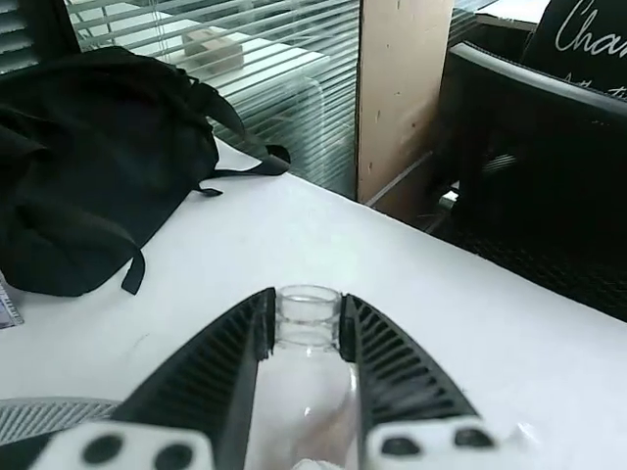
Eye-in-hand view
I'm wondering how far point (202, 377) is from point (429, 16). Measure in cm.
136.5 cm.
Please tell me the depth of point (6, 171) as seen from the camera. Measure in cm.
45.6 cm.
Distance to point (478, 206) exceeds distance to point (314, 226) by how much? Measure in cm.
11.5 cm.
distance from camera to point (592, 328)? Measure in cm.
47.6 cm.
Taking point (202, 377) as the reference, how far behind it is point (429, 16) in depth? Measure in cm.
115.6 cm.
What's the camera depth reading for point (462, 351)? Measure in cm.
45.9 cm.
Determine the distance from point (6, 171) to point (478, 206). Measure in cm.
64.3 cm.
